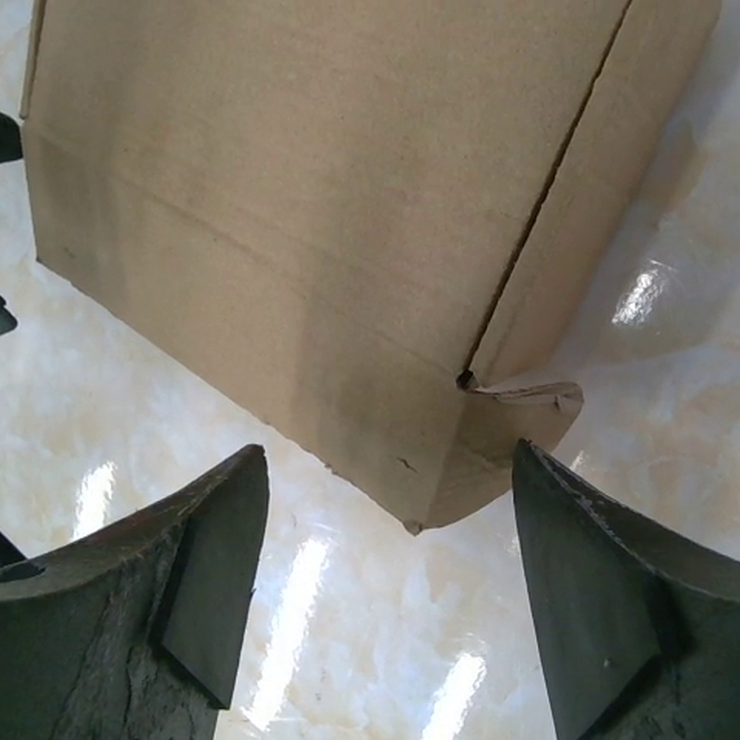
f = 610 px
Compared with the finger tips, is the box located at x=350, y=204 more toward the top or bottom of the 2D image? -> The box located at x=350, y=204 is nearer the top of the 2D image than the finger tips.
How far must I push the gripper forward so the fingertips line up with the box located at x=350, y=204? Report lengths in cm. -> Estimated 4 cm.
